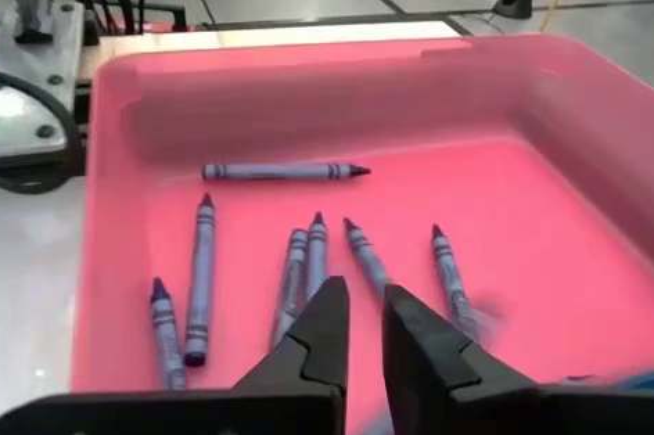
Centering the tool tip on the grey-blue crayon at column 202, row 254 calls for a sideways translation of 62 millimeters left.
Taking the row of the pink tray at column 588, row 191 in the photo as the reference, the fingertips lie below it.
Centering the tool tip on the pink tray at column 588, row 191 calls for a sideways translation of 142 millimeters right.
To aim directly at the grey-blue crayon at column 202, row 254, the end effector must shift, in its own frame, down.
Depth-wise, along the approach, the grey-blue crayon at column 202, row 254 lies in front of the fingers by 81 millimeters.
